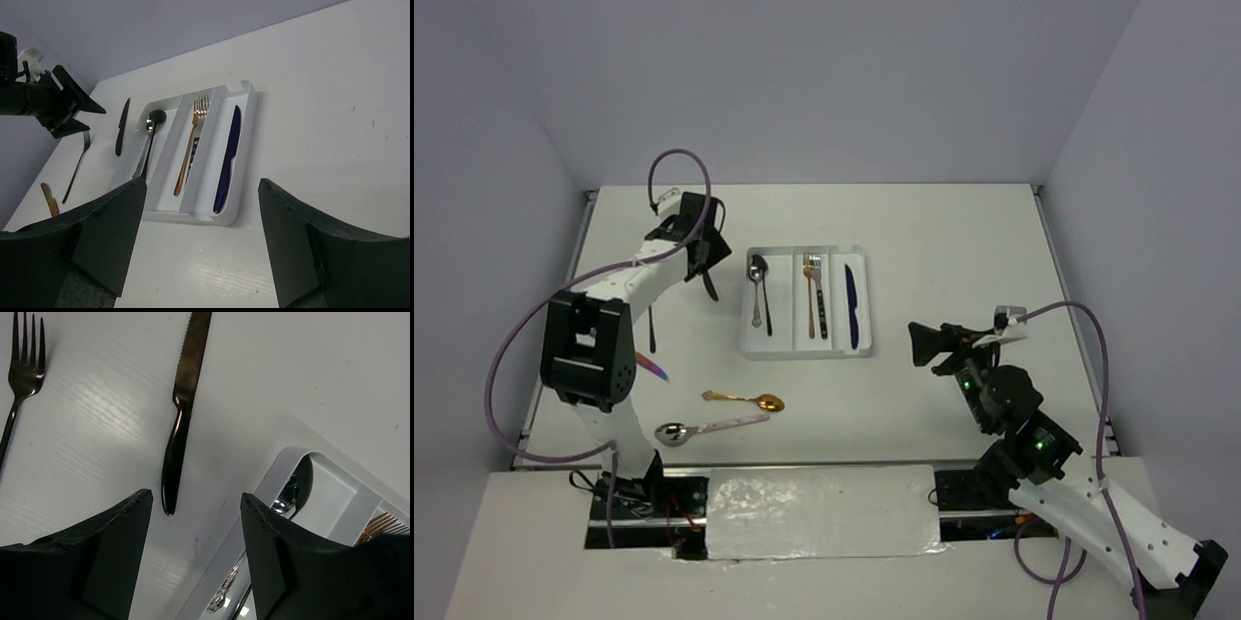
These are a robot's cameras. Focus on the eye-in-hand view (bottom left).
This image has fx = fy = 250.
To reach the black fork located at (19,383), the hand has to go left.
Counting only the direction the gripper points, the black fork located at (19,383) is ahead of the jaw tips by 92 mm.
